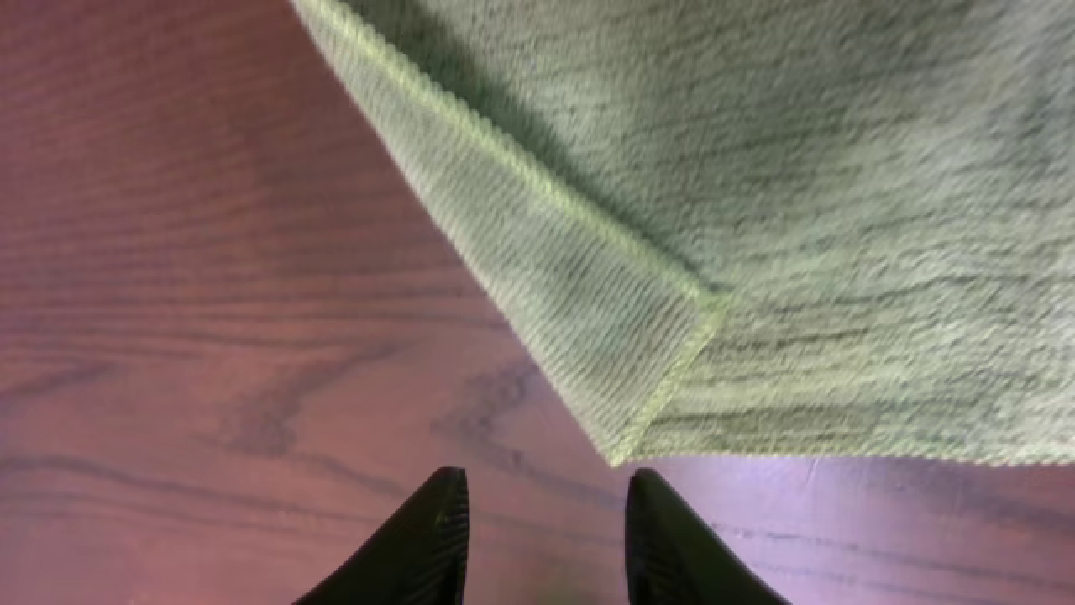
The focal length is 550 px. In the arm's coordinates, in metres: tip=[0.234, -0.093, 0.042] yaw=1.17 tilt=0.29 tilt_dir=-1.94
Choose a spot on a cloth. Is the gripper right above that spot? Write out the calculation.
Cloth: pixel (744, 185)
Where the gripper would land: (588, 369)
Gap right in the picture ≈ 0.029 m
Gap up in the picture ≈ 0.044 m
Picture right, in the arm's axes = (cos(yaw), sin(yaw)) = (cos(1.17), sin(1.17)) = (0.390, 0.921)
Picture up, in the arm's axes = (-sin(yaw), cos(yaw)) = (-0.921, 0.390)
Move = gap right × picture right + gap up × picture up = 0.029 × (0.390, 0.921) + 0.044 × (-0.921, 0.390) = (-0.029, 0.044) m
New position = tip + move = (0.234, -0.093) + (-0.029, 0.044) = (0.205, -0.049) m
Distance to move = √((-0.029)² + 0.044²) = 0.053 m
Lined up (within 0.02 m)? 0.053 ≥ 0.02, so no
